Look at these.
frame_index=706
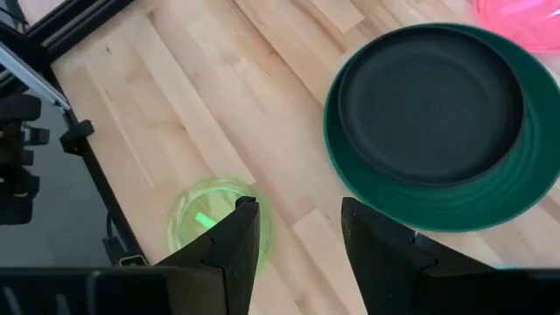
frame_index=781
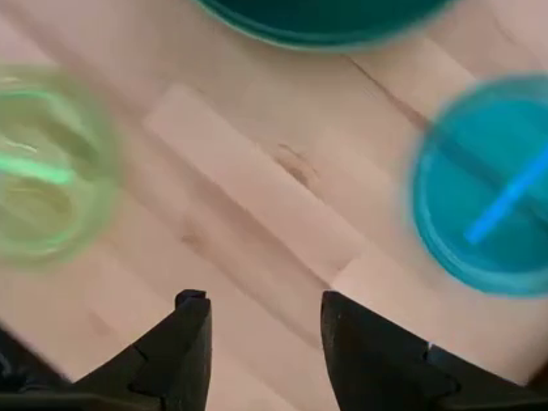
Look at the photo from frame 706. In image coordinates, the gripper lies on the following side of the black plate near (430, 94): left.
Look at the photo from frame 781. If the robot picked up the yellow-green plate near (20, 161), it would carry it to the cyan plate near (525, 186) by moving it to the right in the frame.
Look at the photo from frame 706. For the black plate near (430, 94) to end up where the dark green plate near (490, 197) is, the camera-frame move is 4.6 centimetres right, 12.1 centimetres down and 3.8 centimetres back.
